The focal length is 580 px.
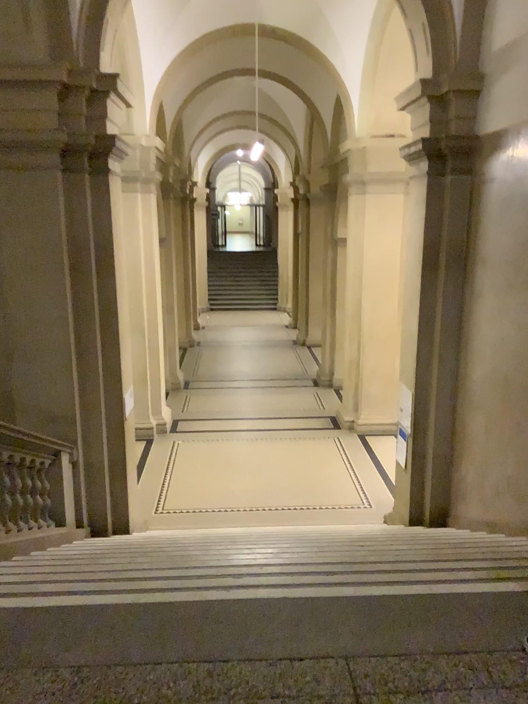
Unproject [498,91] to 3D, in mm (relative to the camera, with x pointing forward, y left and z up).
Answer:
(4527, -1830, 1975)

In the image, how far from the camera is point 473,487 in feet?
16.2

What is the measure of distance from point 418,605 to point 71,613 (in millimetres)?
1173

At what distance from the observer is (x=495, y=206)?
467cm

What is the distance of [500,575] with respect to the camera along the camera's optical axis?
232cm

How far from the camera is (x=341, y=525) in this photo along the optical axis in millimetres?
4996

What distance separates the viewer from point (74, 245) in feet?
16.3

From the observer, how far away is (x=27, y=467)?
13.8ft

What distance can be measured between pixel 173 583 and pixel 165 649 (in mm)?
329

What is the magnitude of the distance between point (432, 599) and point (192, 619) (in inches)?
32.1

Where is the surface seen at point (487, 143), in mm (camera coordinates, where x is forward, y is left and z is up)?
(4754, -1832, 1646)

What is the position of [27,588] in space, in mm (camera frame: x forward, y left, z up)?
(2088, 846, -878)

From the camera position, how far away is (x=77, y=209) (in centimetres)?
497

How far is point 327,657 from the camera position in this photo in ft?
5.74

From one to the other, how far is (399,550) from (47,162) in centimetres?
404

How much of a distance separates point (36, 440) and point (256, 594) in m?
2.72

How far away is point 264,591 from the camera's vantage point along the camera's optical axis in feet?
6.74
